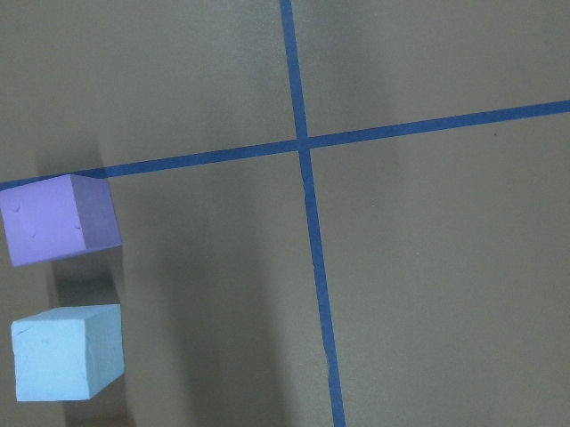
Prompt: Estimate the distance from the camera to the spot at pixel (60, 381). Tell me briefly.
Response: The spot at pixel (60, 381) sits about 311 mm away.

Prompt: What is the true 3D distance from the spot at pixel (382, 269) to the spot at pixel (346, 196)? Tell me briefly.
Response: Looks like 72 mm.

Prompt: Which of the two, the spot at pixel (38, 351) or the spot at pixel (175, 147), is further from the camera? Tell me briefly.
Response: The spot at pixel (175, 147) is farther.

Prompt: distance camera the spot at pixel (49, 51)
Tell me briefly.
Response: I'd say 379 mm.

